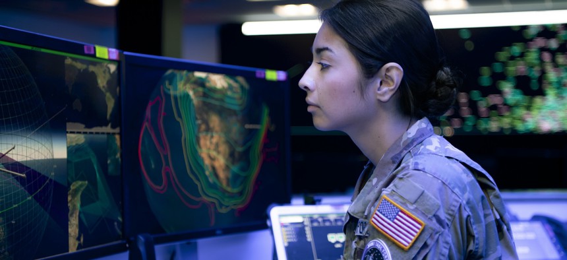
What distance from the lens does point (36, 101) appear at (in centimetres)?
113

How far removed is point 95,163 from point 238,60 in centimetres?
298

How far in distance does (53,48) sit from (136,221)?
0.49 meters

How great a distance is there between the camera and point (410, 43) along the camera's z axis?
3.23 ft

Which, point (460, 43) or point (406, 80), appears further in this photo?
point (460, 43)

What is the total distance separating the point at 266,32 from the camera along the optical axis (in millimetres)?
4336

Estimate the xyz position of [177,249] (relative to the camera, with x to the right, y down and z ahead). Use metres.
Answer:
(-0.32, 0.36, 1.67)

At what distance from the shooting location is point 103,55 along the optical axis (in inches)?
52.4

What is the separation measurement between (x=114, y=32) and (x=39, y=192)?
2976mm

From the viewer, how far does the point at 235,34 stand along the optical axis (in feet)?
14.3

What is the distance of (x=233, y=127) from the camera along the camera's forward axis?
1.68 metres

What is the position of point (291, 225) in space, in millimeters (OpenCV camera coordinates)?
(21, 266, 1540)

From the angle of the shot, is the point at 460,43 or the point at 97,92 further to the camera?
the point at 460,43

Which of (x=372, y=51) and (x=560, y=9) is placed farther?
(x=560, y=9)

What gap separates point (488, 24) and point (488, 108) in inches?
25.6

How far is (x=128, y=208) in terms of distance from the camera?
1.39m

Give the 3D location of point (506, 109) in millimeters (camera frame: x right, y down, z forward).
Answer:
(1331, -124, 3293)

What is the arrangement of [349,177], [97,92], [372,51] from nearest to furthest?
[372,51], [97,92], [349,177]

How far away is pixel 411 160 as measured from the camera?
91 centimetres

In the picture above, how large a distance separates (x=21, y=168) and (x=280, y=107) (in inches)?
36.1

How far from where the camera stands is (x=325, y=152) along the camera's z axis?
4.05 meters

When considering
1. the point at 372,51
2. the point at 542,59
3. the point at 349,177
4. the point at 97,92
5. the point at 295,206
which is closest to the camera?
the point at 372,51

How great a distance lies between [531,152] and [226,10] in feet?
8.16
